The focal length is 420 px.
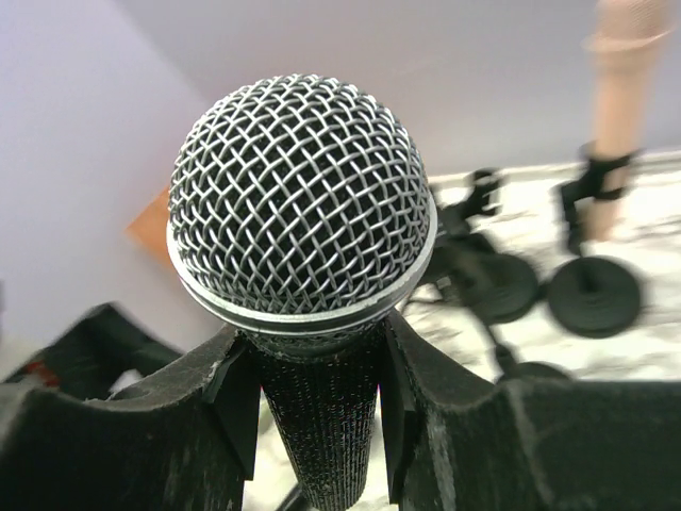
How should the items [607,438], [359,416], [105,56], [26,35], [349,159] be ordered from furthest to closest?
1. [105,56]
2. [26,35]
3. [359,416]
4. [349,159]
5. [607,438]

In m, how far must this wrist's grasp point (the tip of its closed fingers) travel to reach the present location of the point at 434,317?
0.496

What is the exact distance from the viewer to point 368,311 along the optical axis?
3.12 inches

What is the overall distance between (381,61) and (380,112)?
63.9 centimetres

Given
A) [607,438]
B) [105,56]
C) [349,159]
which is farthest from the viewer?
[105,56]

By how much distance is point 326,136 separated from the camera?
74 millimetres

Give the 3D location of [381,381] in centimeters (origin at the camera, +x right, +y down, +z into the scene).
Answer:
(1.0, 3.4, 11.5)

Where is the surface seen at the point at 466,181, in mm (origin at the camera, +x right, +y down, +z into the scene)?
(226, -142, 765)

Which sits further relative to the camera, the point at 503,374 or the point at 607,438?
the point at 503,374

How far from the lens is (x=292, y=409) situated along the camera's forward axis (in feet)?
0.396

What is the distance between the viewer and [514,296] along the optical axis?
0.553 metres

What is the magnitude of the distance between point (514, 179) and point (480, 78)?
0.602ft

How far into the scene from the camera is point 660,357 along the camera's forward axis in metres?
0.438

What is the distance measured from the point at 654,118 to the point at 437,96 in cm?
30.1

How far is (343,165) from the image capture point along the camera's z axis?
0.073 m

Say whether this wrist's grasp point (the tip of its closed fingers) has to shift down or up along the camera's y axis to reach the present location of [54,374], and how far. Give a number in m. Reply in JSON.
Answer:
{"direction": "down", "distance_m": 0.052}

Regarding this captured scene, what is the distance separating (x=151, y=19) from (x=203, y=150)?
874 mm

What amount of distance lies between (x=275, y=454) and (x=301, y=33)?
0.656m

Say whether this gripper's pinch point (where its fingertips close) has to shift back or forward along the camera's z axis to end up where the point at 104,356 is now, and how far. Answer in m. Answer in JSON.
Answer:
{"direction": "forward", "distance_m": 0.139}

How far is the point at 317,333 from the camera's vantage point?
0.260 feet

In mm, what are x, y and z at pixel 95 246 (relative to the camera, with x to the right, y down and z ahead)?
(-447, -22, 744)

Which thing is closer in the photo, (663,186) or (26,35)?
(663,186)

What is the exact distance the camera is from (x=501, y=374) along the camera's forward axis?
0.513 meters

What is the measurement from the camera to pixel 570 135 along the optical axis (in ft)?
2.072

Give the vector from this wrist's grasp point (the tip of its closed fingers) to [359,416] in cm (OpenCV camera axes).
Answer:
(1.1, 3.0, -1.9)

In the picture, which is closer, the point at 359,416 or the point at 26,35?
the point at 359,416

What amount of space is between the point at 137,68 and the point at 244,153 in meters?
0.891
